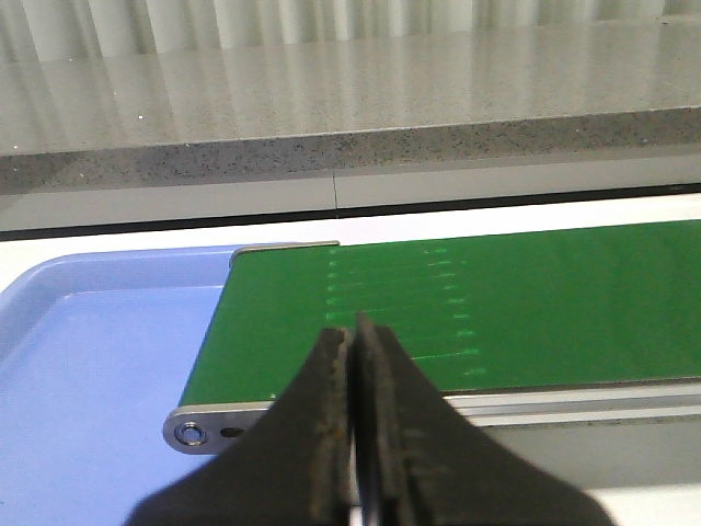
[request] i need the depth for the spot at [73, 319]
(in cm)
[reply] 44.5 centimetres.
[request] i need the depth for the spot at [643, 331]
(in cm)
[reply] 28.0 centimetres.
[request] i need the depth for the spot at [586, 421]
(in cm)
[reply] 25.7 centimetres.
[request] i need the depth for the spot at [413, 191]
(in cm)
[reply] 57.6 centimetres.
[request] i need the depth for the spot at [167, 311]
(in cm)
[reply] 44.3 centimetres.
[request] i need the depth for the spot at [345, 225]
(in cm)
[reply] 55.7 centimetres.
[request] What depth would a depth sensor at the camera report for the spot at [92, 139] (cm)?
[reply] 57.0 centimetres.
